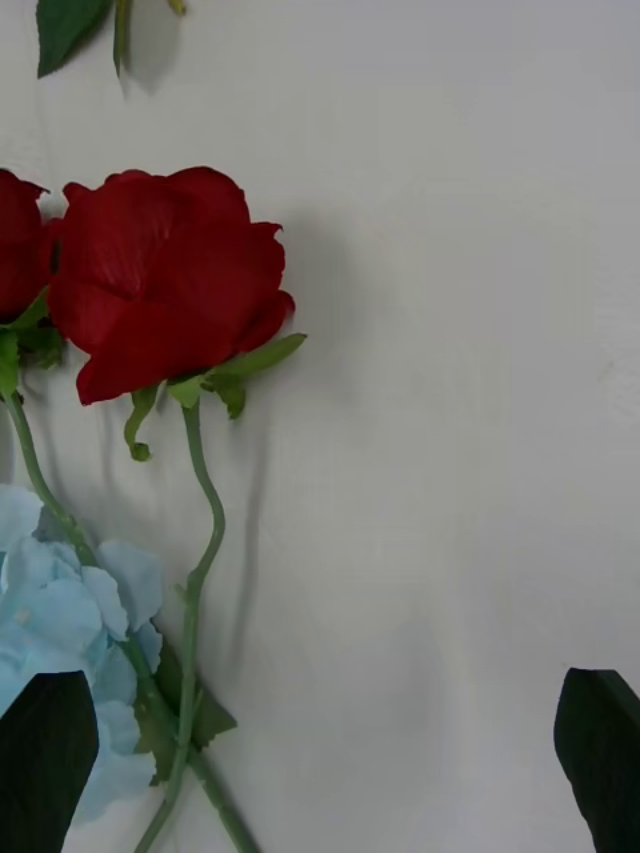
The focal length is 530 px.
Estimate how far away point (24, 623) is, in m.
0.18
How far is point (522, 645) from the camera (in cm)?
18.6
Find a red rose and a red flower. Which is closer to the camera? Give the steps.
Red rose: pixel (140, 276), depth ≈ 14.9 cm
Red flower: pixel (26, 253), depth ≈ 18.1 cm
Compare the depths: 14.9 < 18.1
Closer to the camera: red rose
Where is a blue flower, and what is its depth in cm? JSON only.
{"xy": [47, 608], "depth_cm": 19.0}
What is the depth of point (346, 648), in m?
0.20
